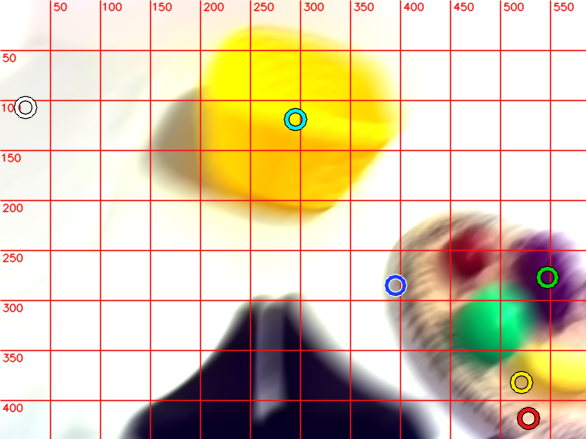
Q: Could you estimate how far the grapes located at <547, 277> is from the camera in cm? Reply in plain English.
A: Close to 43.0 centimeters.
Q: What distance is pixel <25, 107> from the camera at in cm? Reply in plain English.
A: Depth: 47.5 centimeters.
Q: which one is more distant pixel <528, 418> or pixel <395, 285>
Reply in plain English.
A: Pixel <395, 285> is further.
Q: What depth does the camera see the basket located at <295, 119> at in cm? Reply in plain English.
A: Estimated at 37.2 centimeters.
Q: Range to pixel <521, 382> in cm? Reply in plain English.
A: Close to 36.4 centimeters.
